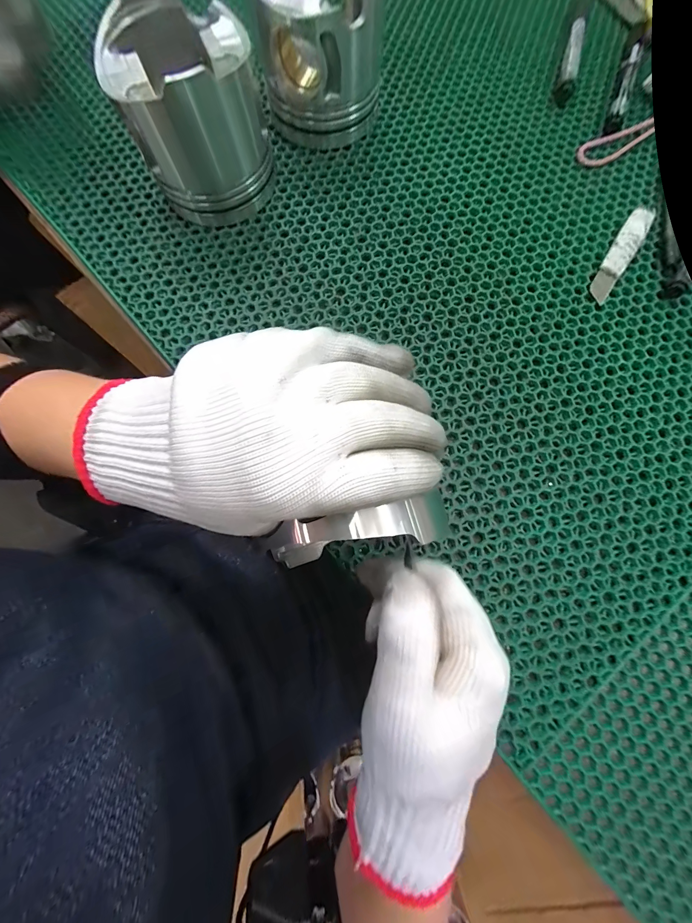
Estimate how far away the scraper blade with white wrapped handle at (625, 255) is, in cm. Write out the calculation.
Edges: (649, 209), (593, 298)
Physical size across the line of sight ≈ 9.8 cm
Size in the image = sqrt((649 - 593)^2 + (298 - 209)^2) = 105 px
Focal length ≈ 310 px
Distance = focal length * physical size / size in the image = 310 * 9.8 / 105 = 28.9 cm
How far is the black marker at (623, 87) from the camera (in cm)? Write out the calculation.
Edges: (636, 40), (608, 135)
Physical size across the line of sight ≈ 10.1 cm
Size in the image = sqrt((636 - 608)^2 + (135 - 40)^2) = 99 px
Distance = focal length * physical size / size in the image = 310 * 10.1 / 99 = 31.6 cm
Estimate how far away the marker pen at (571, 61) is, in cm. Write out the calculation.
Edges: (582, 15), (559, 106)
Physical size across the line of sight ≈ 9.8 cm
Size in the image = sqrt((582 - 559)^2 + (106 - 15)^2) = 94 px
Distance = focal length * physical size / size in the image = 310 * 9.8 / 94 = 32.3 cm
